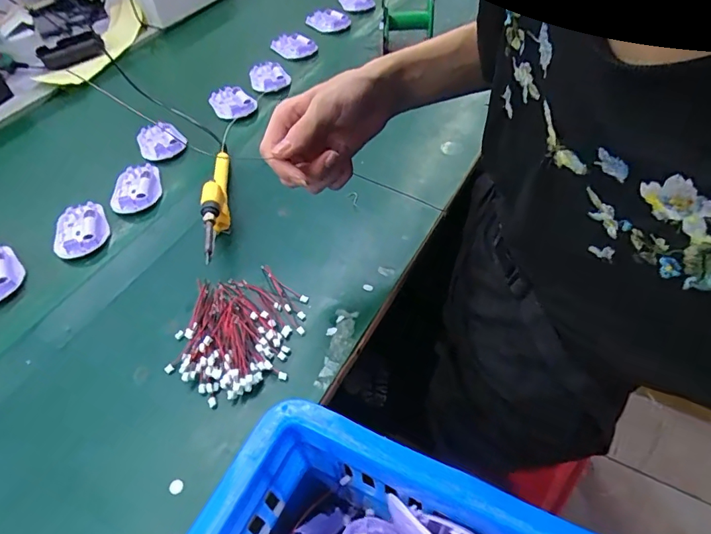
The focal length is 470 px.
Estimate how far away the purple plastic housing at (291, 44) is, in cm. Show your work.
Endpoints: (270, 48), (316, 44)
Physical span ≈ 8.2 cm
Span in pixels = sqrt((316 - 270)^2 + (48 - 44)^2) = 46 px
Depth = focal length * physical span / span in pixels = 470 * 8.2 / 46 = 83.8 cm
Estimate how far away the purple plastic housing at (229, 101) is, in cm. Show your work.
Endpoints: (208, 103), (257, 103)
Physical span ≈ 7.7 cm
Span in pixels = 257 - 208 = 49 px
Depth = focal length * physical span / span in pixels = 470 * 7.7 / 49 = 73.9 cm
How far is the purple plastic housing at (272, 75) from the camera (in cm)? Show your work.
Endpoints: (249, 77), (290, 77)
Physical span ≈ 6.9 cm
Span in pixels = 290 - 249 = 41 px
Depth = focal length * physical span / span in pixels = 470 * 6.9 / 41 = 79.1 cm
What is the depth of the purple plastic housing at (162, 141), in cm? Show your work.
Endpoints: (136, 140), (187, 140)
Physical span ≈ 7.3 cm
Span in pixels = 187 - 136 = 51 px
Depth = focal length * physical span / span in pixels = 470 * 7.3 / 51 = 67.3 cm
